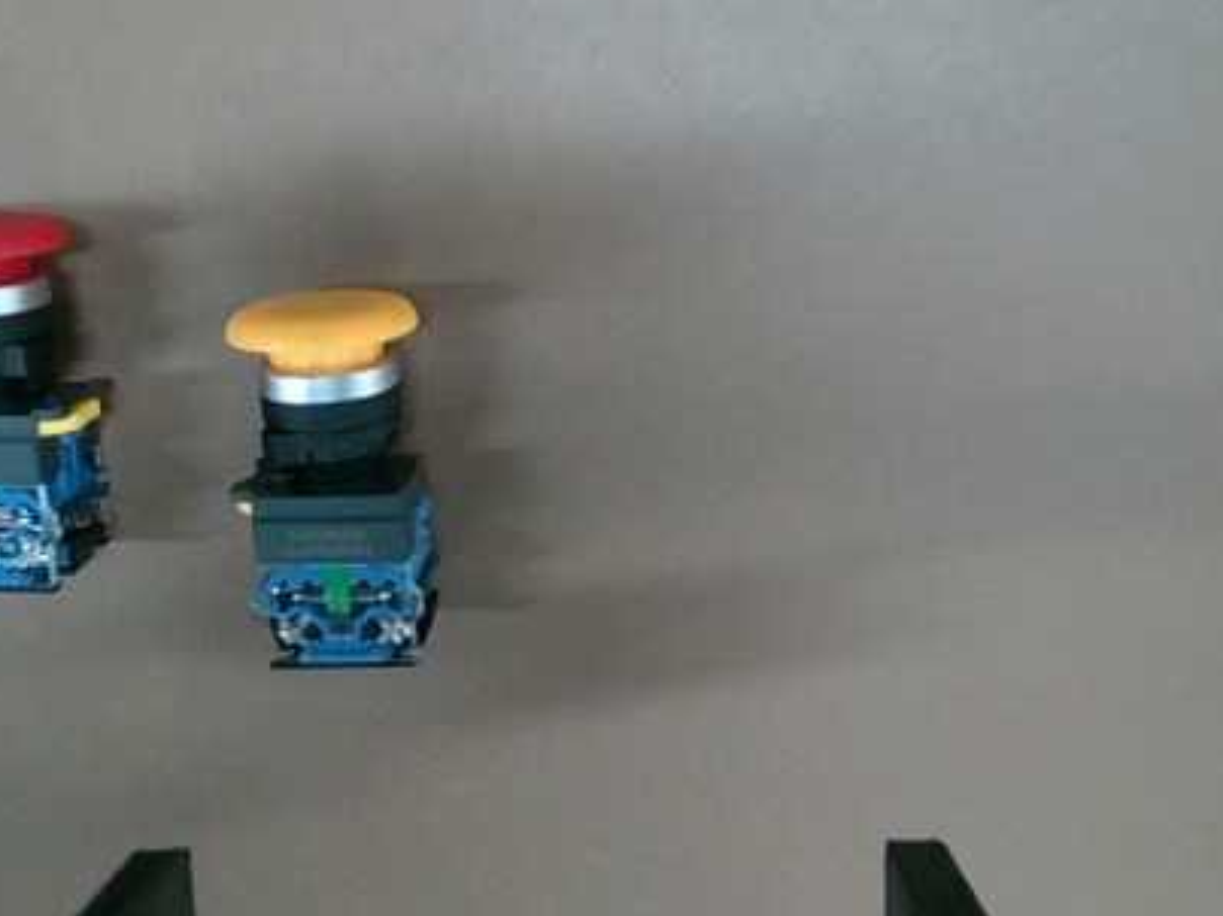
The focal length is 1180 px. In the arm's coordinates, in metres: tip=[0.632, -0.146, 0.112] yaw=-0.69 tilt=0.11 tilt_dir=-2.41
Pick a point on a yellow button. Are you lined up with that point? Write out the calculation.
Yellow button: pixel (338, 329)
Going straight down, the gripper lands at: (575, 572)
Offset right in the picture ≈ -0.045 m
Offset up in the picture ≈ 0.064 m
Picture right, in the arm's axes = (cos(yaw), sin(yaw)) = (cos(-0.69), sin(-0.69)) = (0.771, -0.637)
Picture up, in the arm's axes = (-sin(yaw), cos(yaw)) = (0.637, 0.771)
Move = offset right × picture right + offset up × picture up = -0.045 × (0.771, -0.637) + 0.064 × (0.637, 0.771) = (0.006, 0.078) m
Goal = tip + move = (0.632, -0.146) + (0.006, 0.078) = (0.638, -0.068) m
Length of the move = √(0.006² + 0.078²) = 0.078 m
Lined up (within 0.02 m)? 0.078 ≥ 0.02, so no
